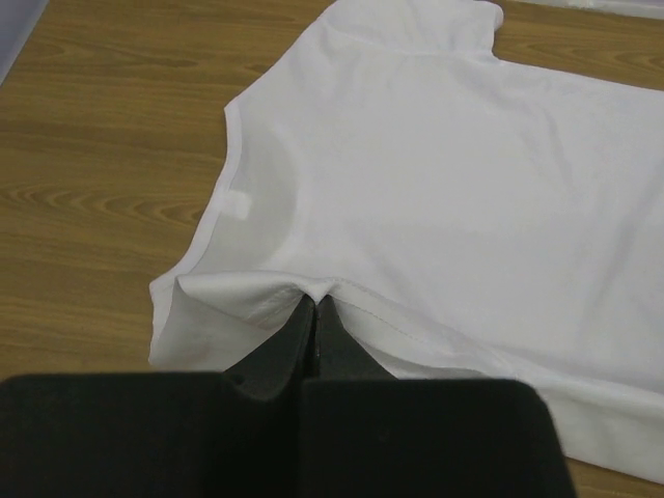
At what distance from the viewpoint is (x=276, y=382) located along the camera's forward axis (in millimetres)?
73

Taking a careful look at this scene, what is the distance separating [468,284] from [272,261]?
0.16 m

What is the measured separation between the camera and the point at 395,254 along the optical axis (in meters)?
0.34

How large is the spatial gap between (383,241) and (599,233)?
188 millimetres

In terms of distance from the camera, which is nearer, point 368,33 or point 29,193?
point 29,193

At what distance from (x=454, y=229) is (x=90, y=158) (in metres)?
0.33

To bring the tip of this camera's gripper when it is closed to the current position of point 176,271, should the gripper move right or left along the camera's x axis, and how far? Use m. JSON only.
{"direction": "left", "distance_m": 0.119}

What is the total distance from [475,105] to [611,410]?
28.2 centimetres

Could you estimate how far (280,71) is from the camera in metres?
0.40

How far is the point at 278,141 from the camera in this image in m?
0.37

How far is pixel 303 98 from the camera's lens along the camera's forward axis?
0.39m

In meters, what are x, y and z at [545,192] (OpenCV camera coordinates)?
(0.188, -0.055, 0.360)

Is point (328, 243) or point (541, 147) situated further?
point (541, 147)

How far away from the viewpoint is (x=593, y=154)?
1.233 feet

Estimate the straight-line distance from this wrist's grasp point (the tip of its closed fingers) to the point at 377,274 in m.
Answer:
0.18

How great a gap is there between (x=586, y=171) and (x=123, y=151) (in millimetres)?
423

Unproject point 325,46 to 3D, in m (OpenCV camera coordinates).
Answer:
(-0.010, -0.214, 0.415)

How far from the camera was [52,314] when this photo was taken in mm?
313

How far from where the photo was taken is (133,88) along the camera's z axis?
393 millimetres

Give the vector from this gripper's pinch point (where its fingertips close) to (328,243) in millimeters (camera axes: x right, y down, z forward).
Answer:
(1, -28, 189)

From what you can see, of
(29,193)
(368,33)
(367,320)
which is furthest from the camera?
(368,33)

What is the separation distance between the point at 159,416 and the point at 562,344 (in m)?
0.34

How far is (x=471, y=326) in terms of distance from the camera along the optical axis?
12.46 inches

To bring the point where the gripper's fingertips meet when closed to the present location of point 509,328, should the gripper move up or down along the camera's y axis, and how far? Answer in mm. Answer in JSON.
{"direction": "down", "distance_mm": 40}

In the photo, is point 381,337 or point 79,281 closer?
point 381,337

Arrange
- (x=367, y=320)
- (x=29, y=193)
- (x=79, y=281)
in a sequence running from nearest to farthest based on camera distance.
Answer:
1. (x=367, y=320)
2. (x=79, y=281)
3. (x=29, y=193)

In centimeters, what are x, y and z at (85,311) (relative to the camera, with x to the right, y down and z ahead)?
(-19.4, 4.5, 31.4)
